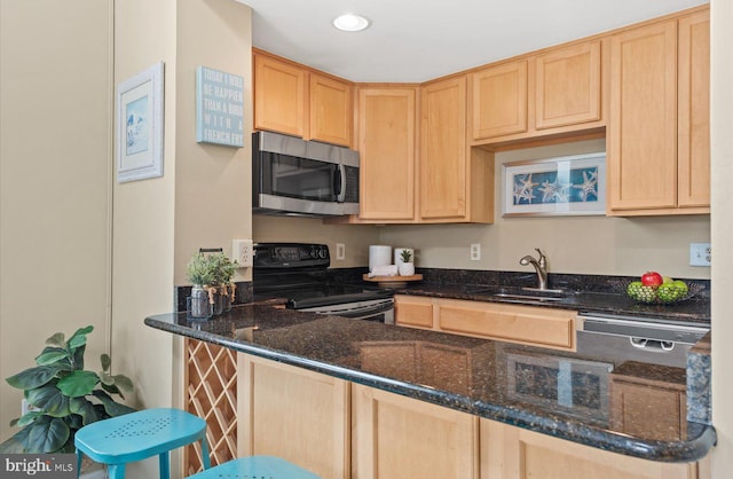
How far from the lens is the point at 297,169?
2.87 metres

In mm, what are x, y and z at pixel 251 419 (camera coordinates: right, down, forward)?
(-402, 630, 1655)

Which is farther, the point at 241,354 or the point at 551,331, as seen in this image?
the point at 551,331

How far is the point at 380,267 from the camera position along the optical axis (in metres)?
3.59

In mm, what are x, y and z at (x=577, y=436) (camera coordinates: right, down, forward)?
(346, 322, 777)

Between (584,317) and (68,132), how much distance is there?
2.75 metres

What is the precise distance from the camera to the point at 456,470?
1119mm

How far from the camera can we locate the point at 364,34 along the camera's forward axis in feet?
8.51

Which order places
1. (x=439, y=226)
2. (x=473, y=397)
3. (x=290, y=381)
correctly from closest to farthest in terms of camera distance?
(x=473, y=397), (x=290, y=381), (x=439, y=226)

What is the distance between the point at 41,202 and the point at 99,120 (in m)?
0.50

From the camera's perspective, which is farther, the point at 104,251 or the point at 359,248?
the point at 359,248

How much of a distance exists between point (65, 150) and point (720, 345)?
2.69 meters

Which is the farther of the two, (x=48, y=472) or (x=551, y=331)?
(x=551, y=331)

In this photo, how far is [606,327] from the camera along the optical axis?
2309 mm

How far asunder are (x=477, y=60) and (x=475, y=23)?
0.53 metres

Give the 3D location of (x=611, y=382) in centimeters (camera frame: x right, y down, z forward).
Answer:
(52, 30, 100)

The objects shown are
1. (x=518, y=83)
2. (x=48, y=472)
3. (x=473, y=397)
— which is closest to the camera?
(x=473, y=397)

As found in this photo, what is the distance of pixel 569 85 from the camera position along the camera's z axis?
107 inches

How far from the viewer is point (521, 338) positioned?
260 cm

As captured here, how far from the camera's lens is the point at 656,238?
2717 mm

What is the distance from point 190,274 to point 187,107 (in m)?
0.73

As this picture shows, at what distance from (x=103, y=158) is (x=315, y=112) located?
1283mm

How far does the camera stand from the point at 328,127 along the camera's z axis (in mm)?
3201
